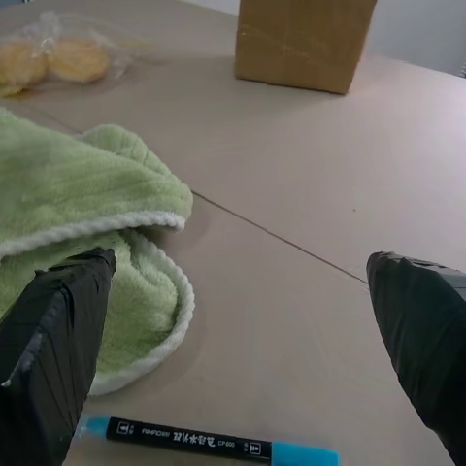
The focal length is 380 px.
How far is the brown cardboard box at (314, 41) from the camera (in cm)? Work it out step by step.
Actual span ≈ 13.1 cm
Opposite edges: (237, 33), (362, 47)
Apparent span = √((362 - 237)² + (47 - 33)²) = 126 px
Depth = focal length · actual span / apparent span = 380 · 13.1 / 126 = 39.5 cm
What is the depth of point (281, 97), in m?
0.429
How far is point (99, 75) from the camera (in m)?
0.431
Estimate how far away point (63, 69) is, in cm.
40.6
